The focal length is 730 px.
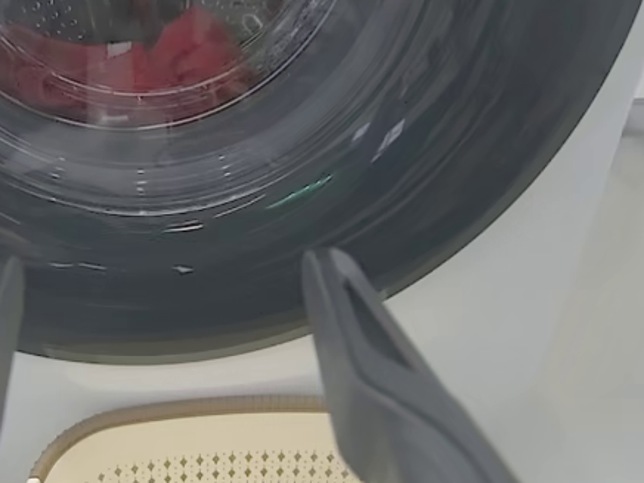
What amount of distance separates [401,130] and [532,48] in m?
0.072

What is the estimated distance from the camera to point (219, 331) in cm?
41.3

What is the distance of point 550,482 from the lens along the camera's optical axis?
0.671 meters

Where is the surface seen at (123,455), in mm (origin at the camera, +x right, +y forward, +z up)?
(-131, 485, -142)

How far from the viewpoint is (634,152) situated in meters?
1.190

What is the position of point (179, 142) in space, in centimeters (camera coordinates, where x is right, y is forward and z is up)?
(-8.3, 42.0, 5.7)

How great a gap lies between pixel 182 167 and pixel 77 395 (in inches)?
6.81

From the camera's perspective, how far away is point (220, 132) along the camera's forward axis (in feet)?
1.379

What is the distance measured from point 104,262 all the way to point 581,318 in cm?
60.9

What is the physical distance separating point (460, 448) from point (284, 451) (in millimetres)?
467

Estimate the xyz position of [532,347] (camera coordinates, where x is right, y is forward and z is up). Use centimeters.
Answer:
(13.6, 55.4, -7.0)

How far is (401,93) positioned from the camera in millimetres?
385

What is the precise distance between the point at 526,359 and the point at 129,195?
1.004 ft

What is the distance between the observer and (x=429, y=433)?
0.250 feet

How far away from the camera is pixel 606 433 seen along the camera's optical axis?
73.2 centimetres

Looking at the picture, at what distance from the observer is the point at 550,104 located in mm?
379

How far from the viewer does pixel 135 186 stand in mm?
405
